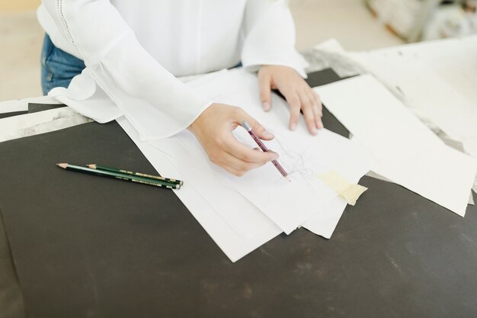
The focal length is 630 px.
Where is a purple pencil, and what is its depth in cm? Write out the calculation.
Position in the image: (264, 148)
Edges: (242, 121), (289, 180)
Size in pixels = √((289 - 242)² + (180 - 121)²) = 75 px
Physical size ≈ 10.4 cm
Distance from the camera = focal length · physical size / size in pixels = 630 · 10.4 / 75 = 87.4 cm
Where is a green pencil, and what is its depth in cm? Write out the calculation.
Position in the image: (119, 175)
Edges: (56, 165), (180, 187)
Size in pixels = √((180 - 56)² + (187 - 165)²) = 126 px
Physical size ≈ 16.7 cm
Distance from the camera = focal length · physical size / size in pixels = 630 · 16.7 / 126 = 83.5 cm
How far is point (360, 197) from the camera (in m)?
0.896
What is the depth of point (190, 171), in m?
0.874
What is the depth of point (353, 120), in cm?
101.9
